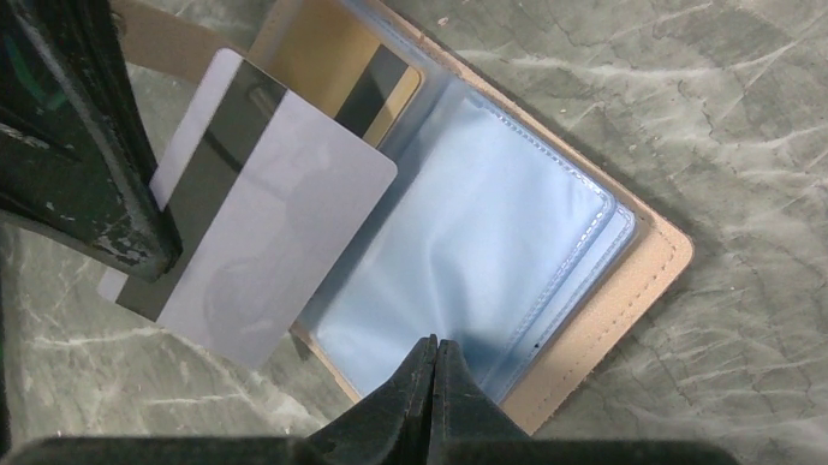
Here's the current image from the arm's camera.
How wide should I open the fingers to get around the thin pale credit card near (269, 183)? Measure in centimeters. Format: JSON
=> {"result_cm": 5.4}
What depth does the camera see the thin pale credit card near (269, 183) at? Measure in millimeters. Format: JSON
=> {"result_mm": 146}
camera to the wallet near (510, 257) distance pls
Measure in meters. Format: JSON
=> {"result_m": 0.143}
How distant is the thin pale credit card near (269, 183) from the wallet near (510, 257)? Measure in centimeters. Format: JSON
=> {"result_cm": 7.0}
